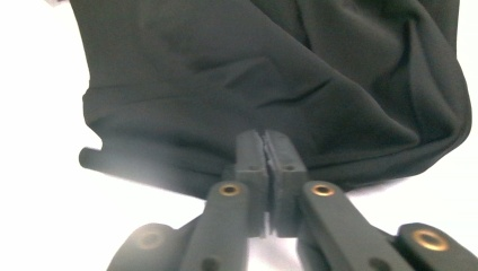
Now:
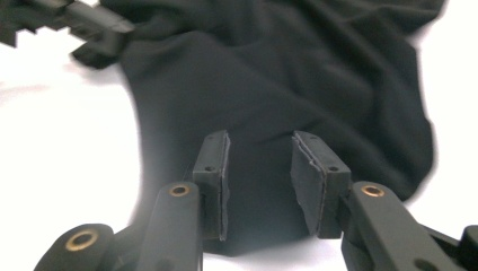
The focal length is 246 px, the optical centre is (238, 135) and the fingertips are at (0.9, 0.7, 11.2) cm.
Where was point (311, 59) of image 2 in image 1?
[329, 1]
